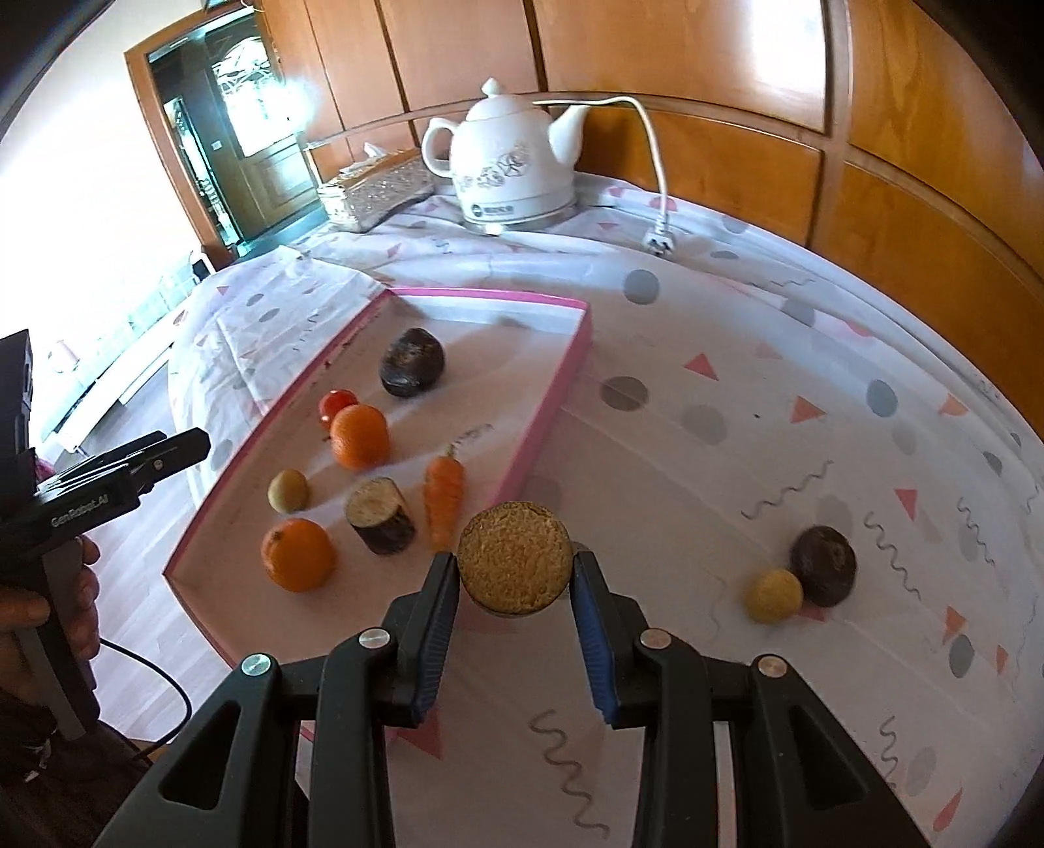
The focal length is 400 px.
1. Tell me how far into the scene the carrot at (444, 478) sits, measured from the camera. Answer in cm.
20.4 cm
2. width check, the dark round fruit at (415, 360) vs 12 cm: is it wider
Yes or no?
no
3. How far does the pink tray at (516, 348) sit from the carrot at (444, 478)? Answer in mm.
125 mm
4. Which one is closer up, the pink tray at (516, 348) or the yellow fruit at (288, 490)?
the yellow fruit
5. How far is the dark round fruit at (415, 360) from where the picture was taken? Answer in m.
0.256 m
